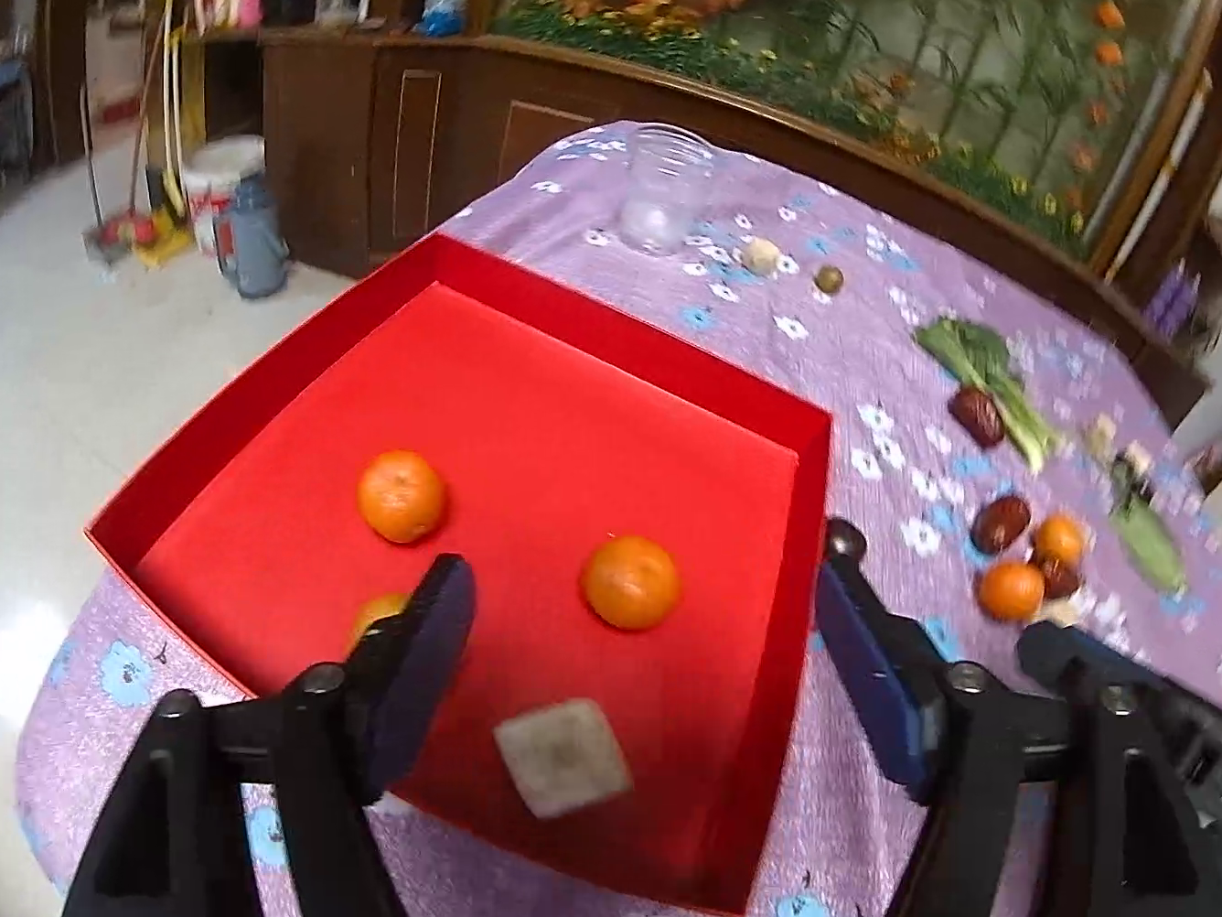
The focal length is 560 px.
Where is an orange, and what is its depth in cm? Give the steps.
Pixel: (629, 577)
Endpoints: (598, 615), (664, 549)
Size in the image = √((664 - 598)² + (615 - 549)²) = 93 px
Real size ≈ 3.3 cm
Depth = focal length × real size / size in the image = 560 × 3.3 / 93 = 19.9 cm
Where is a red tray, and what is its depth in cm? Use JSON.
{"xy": [568, 425], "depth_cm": 26.3}
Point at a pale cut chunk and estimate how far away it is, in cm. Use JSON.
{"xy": [563, 755], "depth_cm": 13.0}
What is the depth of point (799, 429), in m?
0.289
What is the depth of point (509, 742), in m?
0.132
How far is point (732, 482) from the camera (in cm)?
27.0
